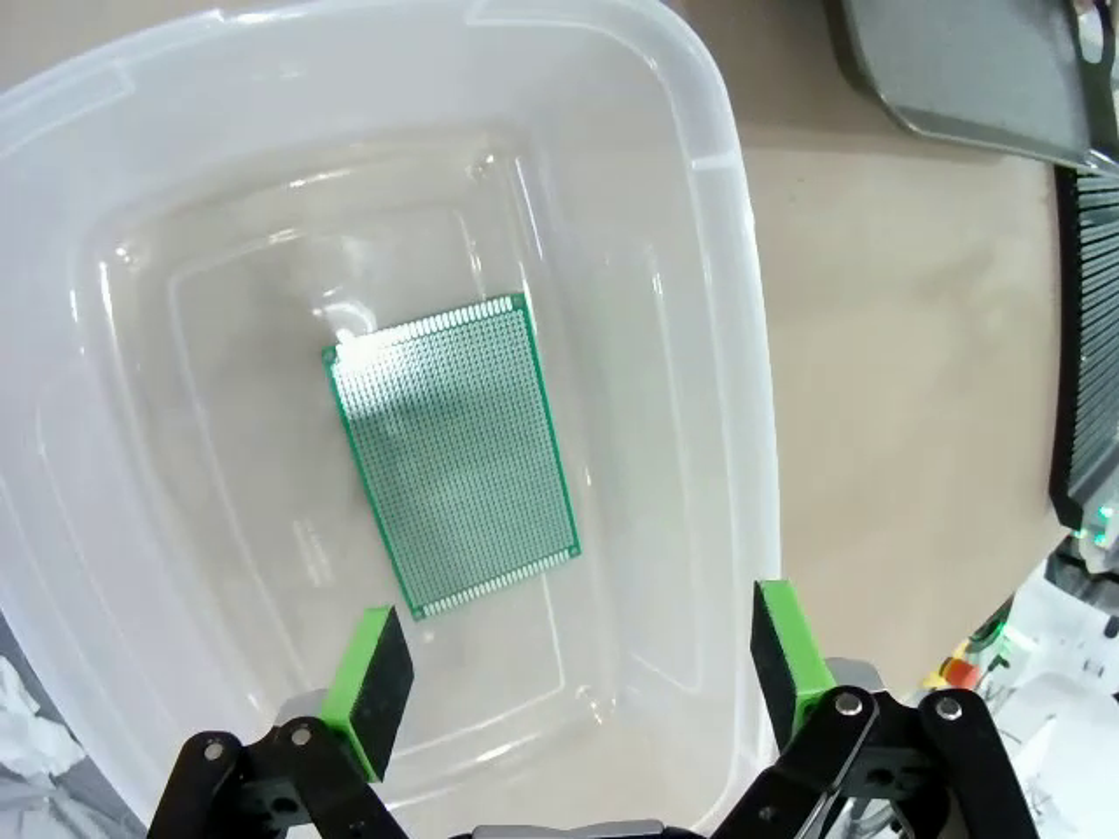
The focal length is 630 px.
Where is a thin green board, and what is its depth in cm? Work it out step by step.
Position in the image: (441, 397)
Edges: (364, 486), (553, 427)
Apparent span = √((553 - 364)² + (486 - 427)²) = 198 px
True span ≈ 8.1 cm
Distance = focal length × true span / apparent span = 630 × 8.1 / 198 = 25.8 cm
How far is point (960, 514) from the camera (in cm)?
43.6
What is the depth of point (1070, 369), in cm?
46.2
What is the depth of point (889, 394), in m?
0.36
